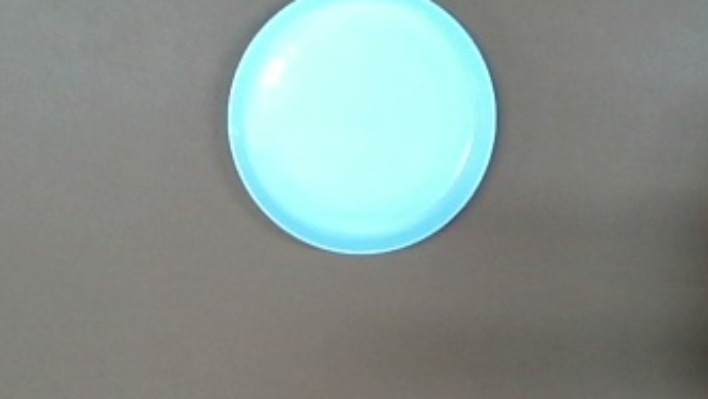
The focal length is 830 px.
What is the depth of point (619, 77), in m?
0.590
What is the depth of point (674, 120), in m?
0.596
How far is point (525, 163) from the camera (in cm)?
60.0
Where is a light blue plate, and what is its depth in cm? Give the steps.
Location: (363, 118)
Edge pixels: (229, 118), (495, 118)
Apparent size = 495 − 229 = 266 px
True size ≈ 18.6 cm
Depth = focal length × true size ÷ apparent size = 830 × 18.6 ÷ 266 = 58.0 cm
